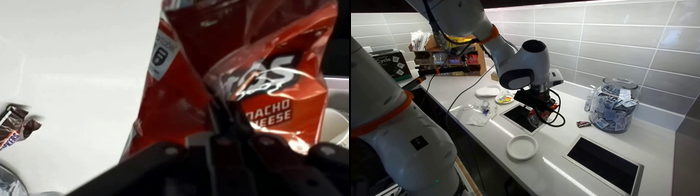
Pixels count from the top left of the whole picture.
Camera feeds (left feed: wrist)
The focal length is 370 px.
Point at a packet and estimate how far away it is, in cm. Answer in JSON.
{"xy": [273, 55], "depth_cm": 15.0}
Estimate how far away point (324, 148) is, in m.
0.12
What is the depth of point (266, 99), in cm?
15.8
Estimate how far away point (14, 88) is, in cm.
37.1
